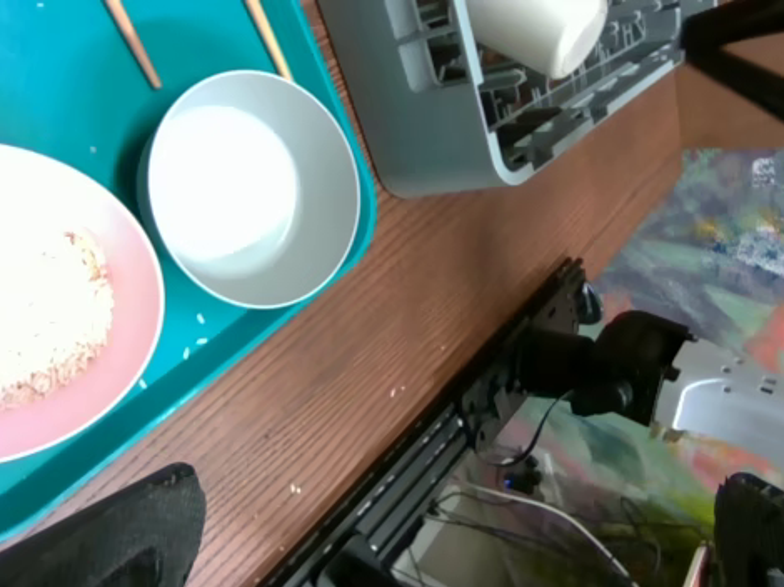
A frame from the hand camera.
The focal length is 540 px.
Question: Suppose you stand behind the camera facing the same way. Which shoulder, left or right, is the bowl at (251, 180) closer to?
Answer: Left.

Question: If a pan meant to centre the teal serving tray at (35, 80) went the right way but far too far, which edge of the view would the teal serving tray at (35, 80) drift toward, left or right?
Answer: Right.

